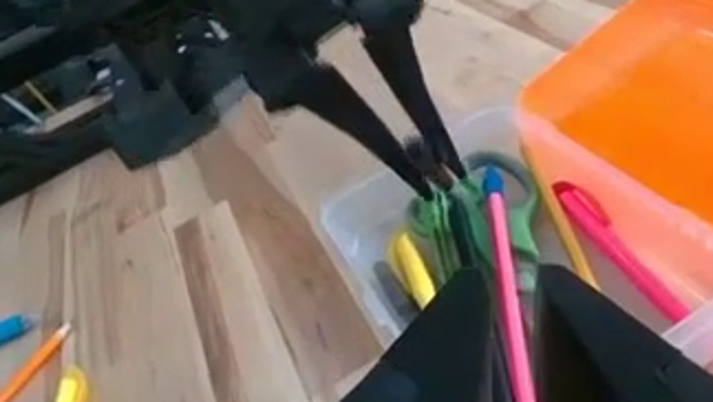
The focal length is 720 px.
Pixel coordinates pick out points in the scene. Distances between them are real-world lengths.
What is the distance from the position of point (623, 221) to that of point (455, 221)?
3.51 inches

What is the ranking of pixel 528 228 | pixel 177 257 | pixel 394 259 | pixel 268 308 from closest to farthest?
1. pixel 528 228
2. pixel 394 259
3. pixel 268 308
4. pixel 177 257

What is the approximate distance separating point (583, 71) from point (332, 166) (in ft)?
0.628

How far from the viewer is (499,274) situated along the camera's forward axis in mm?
339

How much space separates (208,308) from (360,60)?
0.295 m

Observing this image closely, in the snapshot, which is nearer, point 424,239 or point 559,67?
point 424,239

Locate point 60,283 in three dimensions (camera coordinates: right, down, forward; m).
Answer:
(-0.215, 0.060, 0.553)

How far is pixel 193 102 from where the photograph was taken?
0.918 feet

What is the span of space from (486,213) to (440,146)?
10.4 cm

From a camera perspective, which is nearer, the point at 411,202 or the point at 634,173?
the point at 634,173

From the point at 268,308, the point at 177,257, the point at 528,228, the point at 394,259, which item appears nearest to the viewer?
the point at 528,228

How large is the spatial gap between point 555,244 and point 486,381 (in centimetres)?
29.8

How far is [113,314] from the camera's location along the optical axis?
49.1 cm

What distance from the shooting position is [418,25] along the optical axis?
0.660 metres

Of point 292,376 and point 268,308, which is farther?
point 268,308

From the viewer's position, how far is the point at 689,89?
39.1 cm

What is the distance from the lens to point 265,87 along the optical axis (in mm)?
269

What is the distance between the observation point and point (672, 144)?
37.0 cm

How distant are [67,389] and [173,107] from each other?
23.4 cm

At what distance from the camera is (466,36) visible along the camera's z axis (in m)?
0.600

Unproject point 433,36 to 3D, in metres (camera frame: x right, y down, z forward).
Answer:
(0.070, -0.146, 0.627)

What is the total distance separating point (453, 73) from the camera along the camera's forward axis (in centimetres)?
55.8

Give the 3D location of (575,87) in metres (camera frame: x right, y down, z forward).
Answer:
(0.138, -0.072, 0.435)
